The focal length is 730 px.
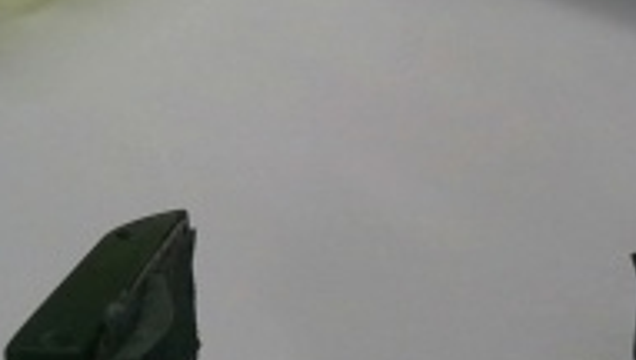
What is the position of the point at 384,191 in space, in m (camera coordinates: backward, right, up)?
(-0.215, 0.020, -0.004)

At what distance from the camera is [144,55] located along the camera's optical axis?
26.7 cm

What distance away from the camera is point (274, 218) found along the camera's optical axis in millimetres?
218

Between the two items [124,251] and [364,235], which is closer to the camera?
[124,251]

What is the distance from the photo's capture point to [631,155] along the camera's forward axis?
204 millimetres

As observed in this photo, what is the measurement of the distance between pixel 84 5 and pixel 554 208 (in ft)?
0.636

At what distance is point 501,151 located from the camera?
213 mm

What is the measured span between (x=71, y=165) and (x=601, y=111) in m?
0.170

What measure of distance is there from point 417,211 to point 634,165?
6.3 centimetres

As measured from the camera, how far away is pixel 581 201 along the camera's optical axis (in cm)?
19.9

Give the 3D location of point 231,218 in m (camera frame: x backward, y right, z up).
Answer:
(-0.221, -0.026, -0.012)

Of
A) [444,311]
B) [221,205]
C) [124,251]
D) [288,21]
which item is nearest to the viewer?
[124,251]

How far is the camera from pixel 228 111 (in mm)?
244

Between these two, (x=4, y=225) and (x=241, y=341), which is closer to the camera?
(x=241, y=341)

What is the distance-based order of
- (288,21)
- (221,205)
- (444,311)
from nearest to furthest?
1. (444,311)
2. (221,205)
3. (288,21)

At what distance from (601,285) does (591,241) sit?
0.013m

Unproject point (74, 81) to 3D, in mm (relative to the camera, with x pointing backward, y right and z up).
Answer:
(-267, -87, 35)

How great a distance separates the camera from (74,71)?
0.269 metres

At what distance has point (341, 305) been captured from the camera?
19.8cm

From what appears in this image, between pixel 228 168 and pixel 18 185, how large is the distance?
0.073m

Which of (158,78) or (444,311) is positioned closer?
(444,311)

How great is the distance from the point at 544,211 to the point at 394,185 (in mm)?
44

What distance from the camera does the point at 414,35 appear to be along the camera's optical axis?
24.5cm
